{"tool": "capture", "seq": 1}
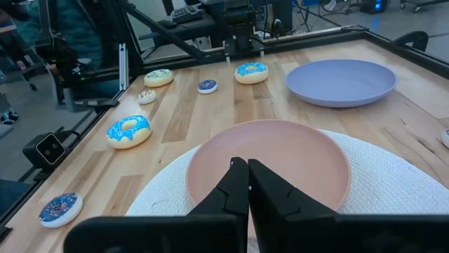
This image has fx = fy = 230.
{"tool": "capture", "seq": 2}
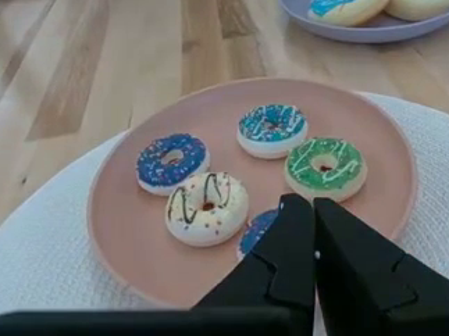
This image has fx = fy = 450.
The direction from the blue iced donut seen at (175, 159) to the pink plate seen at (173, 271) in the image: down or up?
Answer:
Down
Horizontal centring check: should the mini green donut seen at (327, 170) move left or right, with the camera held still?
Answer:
Left
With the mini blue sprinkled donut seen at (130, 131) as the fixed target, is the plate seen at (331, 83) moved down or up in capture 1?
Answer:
Down
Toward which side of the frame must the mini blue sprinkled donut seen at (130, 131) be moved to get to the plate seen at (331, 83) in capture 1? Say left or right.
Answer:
Right
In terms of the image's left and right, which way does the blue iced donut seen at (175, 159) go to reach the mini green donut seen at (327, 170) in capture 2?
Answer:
Right
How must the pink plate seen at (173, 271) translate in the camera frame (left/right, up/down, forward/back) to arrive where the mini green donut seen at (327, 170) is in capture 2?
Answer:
Right by 8.9 cm, up by 5.3 cm and forward by 3.2 cm
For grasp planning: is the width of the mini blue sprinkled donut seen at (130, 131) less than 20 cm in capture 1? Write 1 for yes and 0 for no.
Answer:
1
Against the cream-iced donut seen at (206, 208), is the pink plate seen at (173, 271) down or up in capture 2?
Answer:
Down
